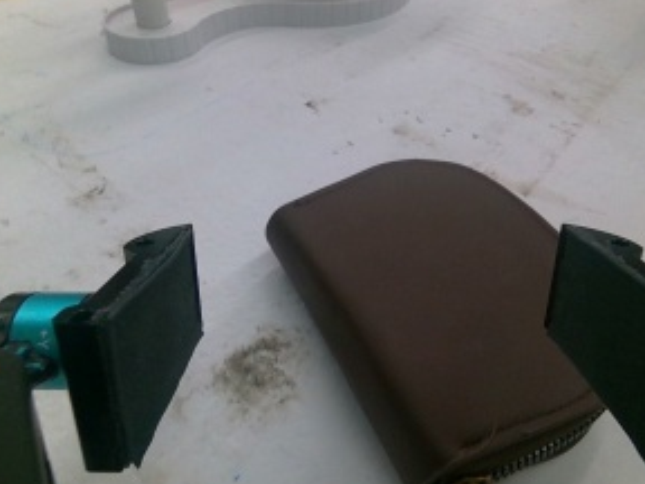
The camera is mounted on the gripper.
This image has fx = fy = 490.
What's the distance from my viewpoint to the surface at (502, 227)? Answer: 16.7 cm.
Give an estimate of the distance between the surface at (337, 99) and the pouch @ (428, 317). Answer: 16.6 cm.
What depth would a depth sensor at the camera report for the pouch @ (428, 317)? Answer: 14.1 cm.
Quick one: depth of the surface at (337, 99)? Answer: 27.1 cm.
